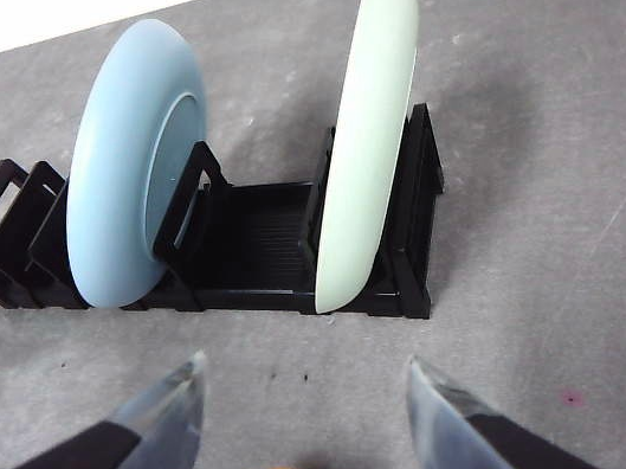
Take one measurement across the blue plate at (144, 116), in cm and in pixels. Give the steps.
Real span ≈ 18.2 cm
Edge pixels: (90, 303), (173, 29)
Span in pixels = √((173 − 90)² + (303 − 29)²) = 286 px
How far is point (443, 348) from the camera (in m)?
0.34
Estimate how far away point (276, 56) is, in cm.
58.2
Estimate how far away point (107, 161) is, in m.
0.28
